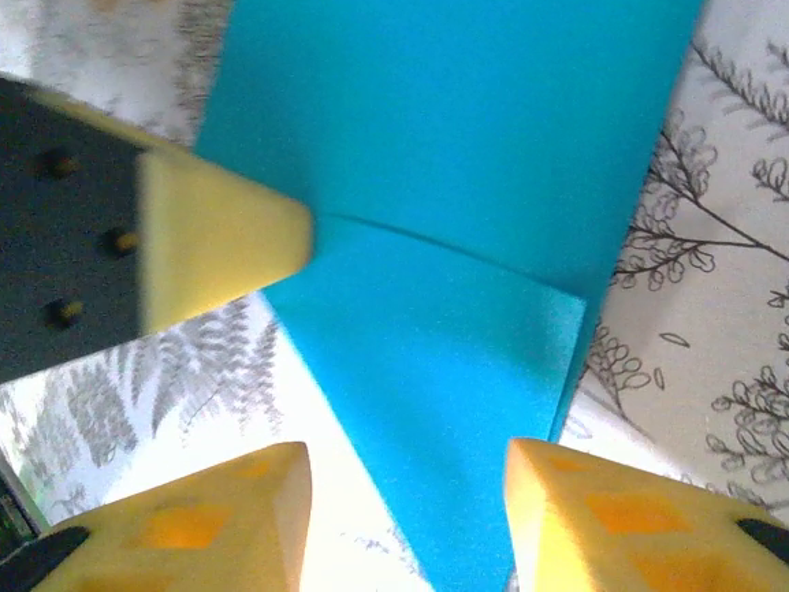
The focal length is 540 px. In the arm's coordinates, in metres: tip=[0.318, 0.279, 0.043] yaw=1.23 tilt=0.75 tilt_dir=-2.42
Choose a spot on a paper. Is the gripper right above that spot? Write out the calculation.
Paper: at (439, 347)
Where the gripper would land: (492, 414)
Error right in the image ~ -0.012 m
Error up in the image ~ 0.014 m
Image right, in the arm's axes = (cos(yaw), sin(yaw)) = (cos(1.23), sin(1.23)) = (0.334, 0.942)
Image up, in the arm's axes = (-sin(yaw), cos(yaw)) = (-0.942, 0.334)
Move = error right * image right + error up * image up = -0.012 * (0.334, 0.942) + 0.014 * (-0.942, 0.334) = (-0.017, -0.007) m
Target = tip + move = (0.318, 0.279) + (-0.017, -0.007) = (0.301, 0.272) m
Distance to move = sqrt((-0.017)**2 + (-0.007)**2) = 0.018 m
Lined up (within 0.02 m)? 0.018 < 0.02, so yes
